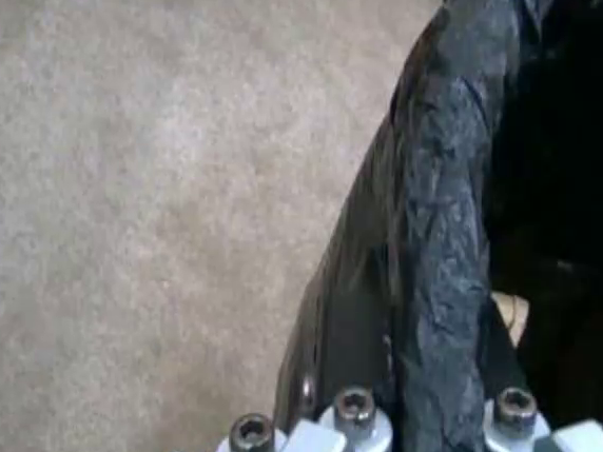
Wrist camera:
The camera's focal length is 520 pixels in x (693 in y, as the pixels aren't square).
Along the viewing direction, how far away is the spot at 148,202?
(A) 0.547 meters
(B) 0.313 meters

(A)

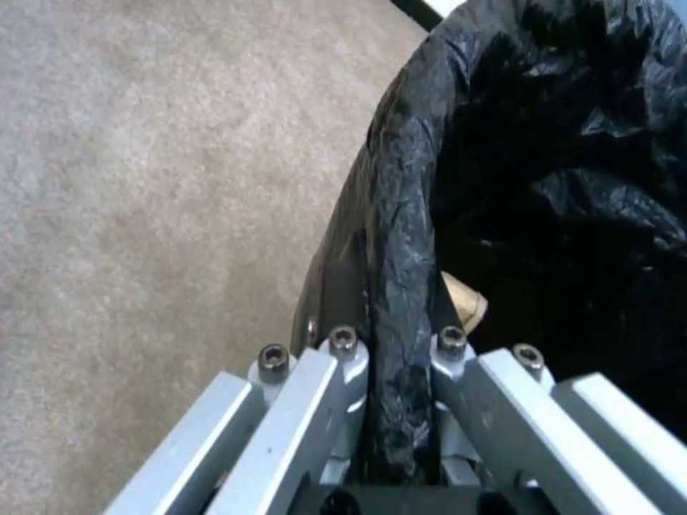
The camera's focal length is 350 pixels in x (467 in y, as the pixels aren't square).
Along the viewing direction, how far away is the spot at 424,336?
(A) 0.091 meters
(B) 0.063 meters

(A)

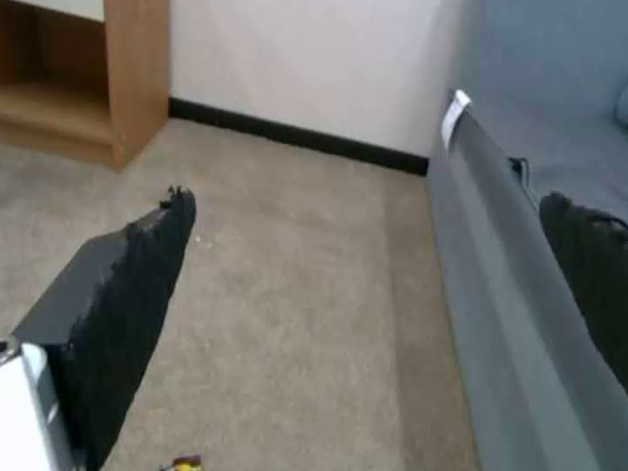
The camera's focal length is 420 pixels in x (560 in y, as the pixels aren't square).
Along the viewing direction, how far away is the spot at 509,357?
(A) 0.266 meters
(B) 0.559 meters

(B)

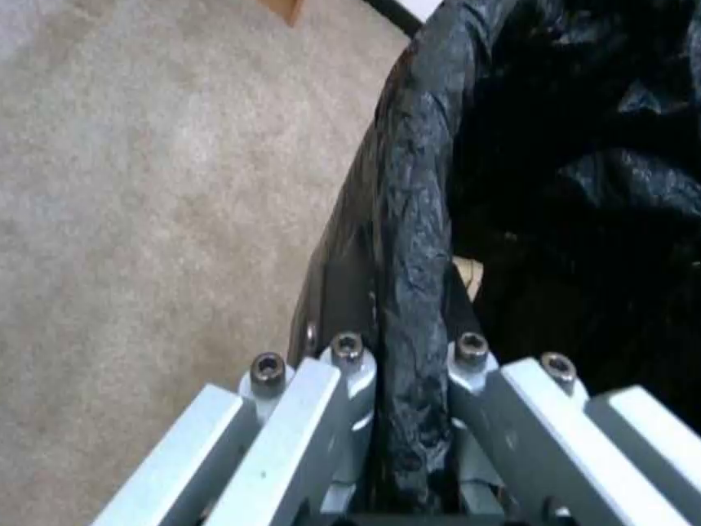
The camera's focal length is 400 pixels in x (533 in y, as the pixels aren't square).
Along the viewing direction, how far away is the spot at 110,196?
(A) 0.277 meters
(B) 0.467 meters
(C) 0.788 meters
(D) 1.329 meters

(B)

